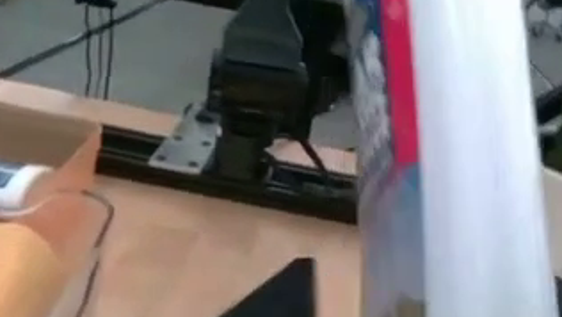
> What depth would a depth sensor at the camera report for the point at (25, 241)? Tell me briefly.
It's roughly 322 mm from the lens.
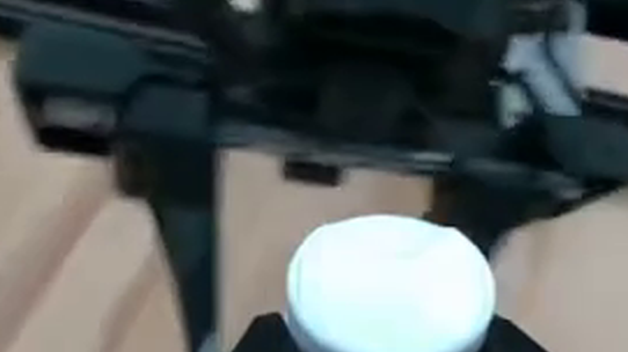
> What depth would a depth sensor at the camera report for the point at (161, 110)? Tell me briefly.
It's roughly 200 mm from the lens.
